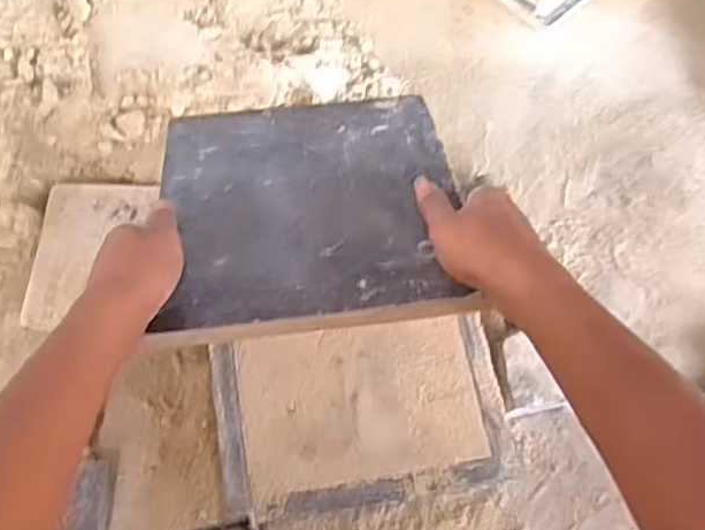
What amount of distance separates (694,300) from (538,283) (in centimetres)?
43.1

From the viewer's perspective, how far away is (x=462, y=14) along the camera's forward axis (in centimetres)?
83.9

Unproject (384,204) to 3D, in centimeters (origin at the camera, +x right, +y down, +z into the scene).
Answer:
(2.4, -4.7, 50.1)

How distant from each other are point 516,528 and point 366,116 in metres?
0.41

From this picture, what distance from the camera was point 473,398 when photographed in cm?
57.3

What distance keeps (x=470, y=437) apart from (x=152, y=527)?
0.32m

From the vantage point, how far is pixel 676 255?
75.0 cm

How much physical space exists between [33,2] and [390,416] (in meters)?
0.65

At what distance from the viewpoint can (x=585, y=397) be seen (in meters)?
0.36

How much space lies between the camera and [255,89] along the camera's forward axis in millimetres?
720

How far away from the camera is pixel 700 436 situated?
30.7 centimetres

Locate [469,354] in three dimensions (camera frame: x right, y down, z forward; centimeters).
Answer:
(10.1, 7.7, 58.5)

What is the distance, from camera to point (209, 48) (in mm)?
747

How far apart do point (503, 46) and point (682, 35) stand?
0.23 meters

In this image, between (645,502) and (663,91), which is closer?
(645,502)

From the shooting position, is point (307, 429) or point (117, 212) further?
point (117, 212)

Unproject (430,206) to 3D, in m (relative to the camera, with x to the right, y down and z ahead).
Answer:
(0.056, -0.042, 0.474)

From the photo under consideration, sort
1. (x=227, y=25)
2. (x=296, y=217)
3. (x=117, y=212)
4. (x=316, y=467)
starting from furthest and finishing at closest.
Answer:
(x=227, y=25) → (x=117, y=212) → (x=316, y=467) → (x=296, y=217)

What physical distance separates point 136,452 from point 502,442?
13.85 inches

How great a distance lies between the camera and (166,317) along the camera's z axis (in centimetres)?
42.8

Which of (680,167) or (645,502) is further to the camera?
(680,167)

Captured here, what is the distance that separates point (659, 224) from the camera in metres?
0.76

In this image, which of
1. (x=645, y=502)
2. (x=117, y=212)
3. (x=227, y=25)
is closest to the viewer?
(x=645, y=502)
